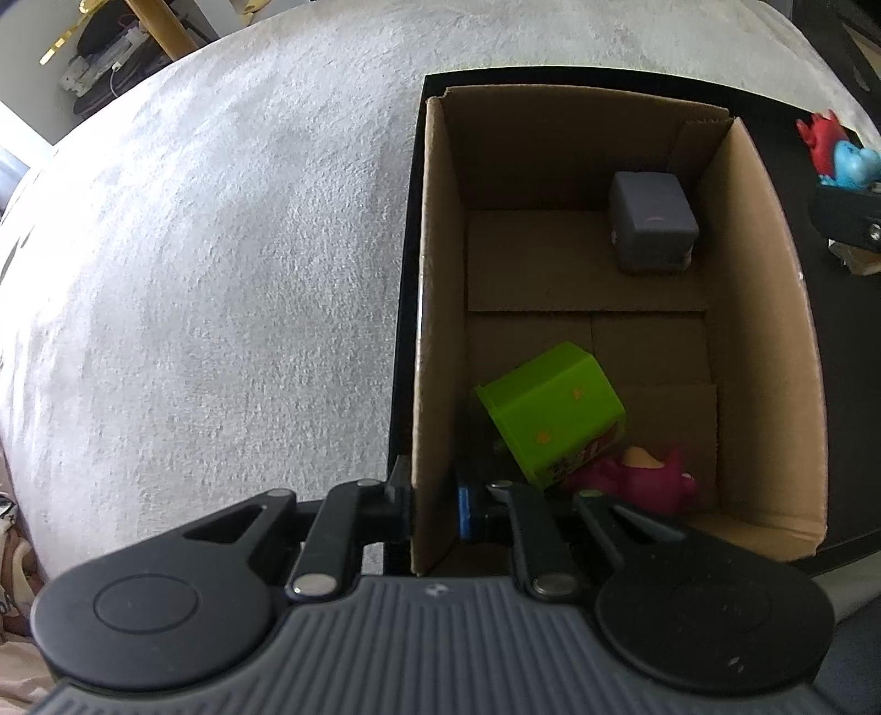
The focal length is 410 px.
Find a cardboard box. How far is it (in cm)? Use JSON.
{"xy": [435, 308], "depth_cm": 13.3}
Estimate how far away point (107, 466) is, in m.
0.259
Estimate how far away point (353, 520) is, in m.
0.084
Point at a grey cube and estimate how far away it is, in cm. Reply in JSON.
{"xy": [653, 220], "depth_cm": 16.3}
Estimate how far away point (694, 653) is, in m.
0.037
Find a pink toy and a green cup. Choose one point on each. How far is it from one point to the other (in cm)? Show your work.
Pink toy: pixel (639, 479), depth: about 15.1 cm
Green cup: pixel (551, 413), depth: about 14.5 cm
Gap in the image plane: about 5.2 cm
Depth gap = 15.1 - 14.5 = 0.6 cm
Distance = sqrt(gap in the image plane^2 + depth gap^2) = sqrt(5.2^2 + 0.6^2) = 5.2 cm
